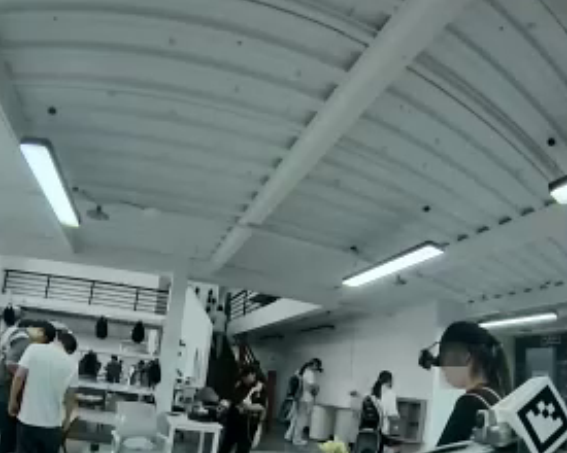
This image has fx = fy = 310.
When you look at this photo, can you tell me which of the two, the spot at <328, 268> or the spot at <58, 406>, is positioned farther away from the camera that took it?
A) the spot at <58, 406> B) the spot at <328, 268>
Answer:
B)
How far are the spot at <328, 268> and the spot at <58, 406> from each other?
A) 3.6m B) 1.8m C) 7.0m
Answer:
A)
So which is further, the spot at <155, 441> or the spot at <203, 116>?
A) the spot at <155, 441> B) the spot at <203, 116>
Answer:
A)
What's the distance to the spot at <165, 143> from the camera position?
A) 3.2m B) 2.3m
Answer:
B)
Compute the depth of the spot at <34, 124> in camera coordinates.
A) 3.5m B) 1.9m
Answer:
B)
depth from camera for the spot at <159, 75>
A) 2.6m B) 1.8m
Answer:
B)
